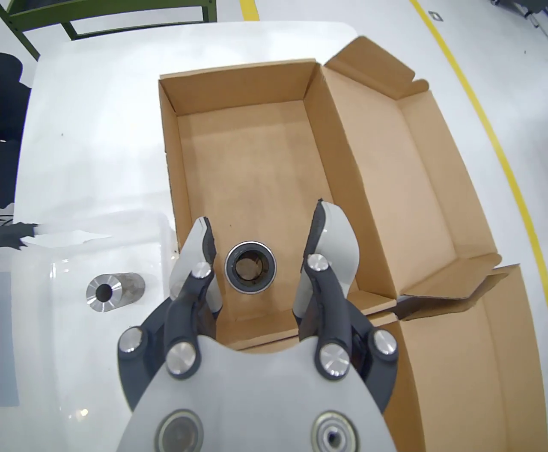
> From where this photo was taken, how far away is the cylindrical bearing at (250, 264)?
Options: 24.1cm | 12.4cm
24.1cm
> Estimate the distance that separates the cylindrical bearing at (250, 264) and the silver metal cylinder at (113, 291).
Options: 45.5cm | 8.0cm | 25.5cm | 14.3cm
14.3cm
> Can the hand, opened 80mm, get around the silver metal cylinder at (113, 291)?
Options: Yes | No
Yes
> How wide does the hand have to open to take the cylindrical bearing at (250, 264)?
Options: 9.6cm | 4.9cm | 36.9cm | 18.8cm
4.9cm
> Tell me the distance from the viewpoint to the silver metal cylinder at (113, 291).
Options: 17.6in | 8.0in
8.0in
